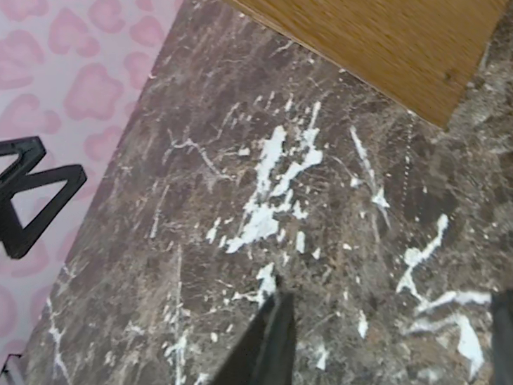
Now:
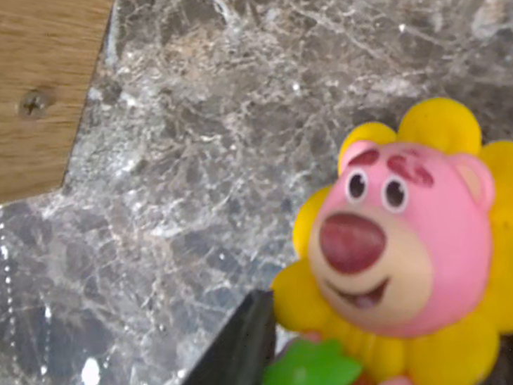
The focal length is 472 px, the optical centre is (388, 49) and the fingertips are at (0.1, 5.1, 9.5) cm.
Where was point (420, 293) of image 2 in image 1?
out of view
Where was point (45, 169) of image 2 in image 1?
[441, 112]
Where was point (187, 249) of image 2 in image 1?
[508, 160]
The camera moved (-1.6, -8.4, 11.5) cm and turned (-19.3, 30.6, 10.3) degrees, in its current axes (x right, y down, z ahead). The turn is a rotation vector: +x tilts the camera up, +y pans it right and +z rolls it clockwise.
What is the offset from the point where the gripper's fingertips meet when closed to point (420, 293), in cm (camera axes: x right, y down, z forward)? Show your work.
In image 1: out of view, so can't triangulate
Depth ≈ 8.0 cm
Right of the camera ≈ 0.5 cm
Down from the camera ≈ 3.9 cm
From the fingertips = (right, down, depth) − fingertips = (0.5, 3.9, 8.0) − (0.1, 5.1, 9.5) = (0.4, -1.2, -1.5) cm
Between the fingers? maybe
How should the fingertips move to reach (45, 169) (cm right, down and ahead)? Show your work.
In image 1: (441, 112)
Lens distortion: small
Corrected for the turn = (441, 112) rotated by (19.3, -30.6, -10.3) degrees = (170, -40)
Shift in y = -40 − 169 = -209 px
Pixels from centre = -40 − 49 = -89 px
Depth = (focal length × move down − pixels from centre × move ahead) / shift = (472 × (-8.4) − (-89) × 11.5) / (-209) = (-3964.8 − (-1023.5)) / (-209) = -2941.3 / (-209) = 14.1 cm
Right of the camera ≈ -10.3 cm
Down from the camera ≈ 3.3 cm
From the fingertips = (right, down, depth) − fingertips = (-10.3, 3.3, 14.1) − (0.1, 5.1, 9.5) = (-10.4, -1.8, 4.6) cm
Between the fingers? no
